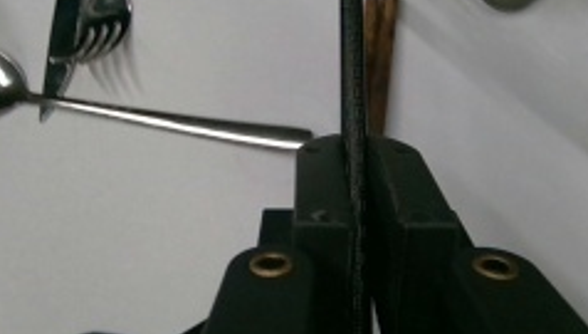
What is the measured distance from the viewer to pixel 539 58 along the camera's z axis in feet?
0.632

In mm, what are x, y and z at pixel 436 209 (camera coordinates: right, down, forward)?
(20, 6, 76)

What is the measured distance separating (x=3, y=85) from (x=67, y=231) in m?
0.079

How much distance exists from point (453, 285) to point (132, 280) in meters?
0.141

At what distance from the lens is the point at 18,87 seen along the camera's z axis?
23.3 centimetres

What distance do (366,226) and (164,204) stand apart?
0.122 m

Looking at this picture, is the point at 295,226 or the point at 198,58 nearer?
the point at 295,226

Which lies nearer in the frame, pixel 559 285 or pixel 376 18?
pixel 559 285

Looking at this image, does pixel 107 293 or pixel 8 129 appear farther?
pixel 8 129

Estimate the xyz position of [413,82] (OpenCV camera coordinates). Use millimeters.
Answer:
(45, -31, 199)

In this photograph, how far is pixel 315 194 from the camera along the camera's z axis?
8.3cm

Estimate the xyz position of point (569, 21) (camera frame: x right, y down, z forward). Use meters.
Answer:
(0.103, -0.055, 0.197)

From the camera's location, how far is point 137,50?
23.4 centimetres

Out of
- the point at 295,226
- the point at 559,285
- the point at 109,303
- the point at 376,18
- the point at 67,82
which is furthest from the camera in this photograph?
the point at 67,82

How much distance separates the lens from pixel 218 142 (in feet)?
0.669

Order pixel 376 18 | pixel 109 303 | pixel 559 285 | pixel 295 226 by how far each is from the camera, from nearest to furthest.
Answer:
pixel 295 226, pixel 559 285, pixel 109 303, pixel 376 18

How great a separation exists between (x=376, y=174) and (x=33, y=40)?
22.0 centimetres

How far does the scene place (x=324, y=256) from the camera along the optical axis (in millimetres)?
75

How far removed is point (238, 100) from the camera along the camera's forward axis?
21.1 centimetres

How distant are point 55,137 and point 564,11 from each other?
0.208 meters

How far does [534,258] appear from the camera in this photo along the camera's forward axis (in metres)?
0.162

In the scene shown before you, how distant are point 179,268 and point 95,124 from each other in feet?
0.250

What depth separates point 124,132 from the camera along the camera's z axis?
0.706 feet
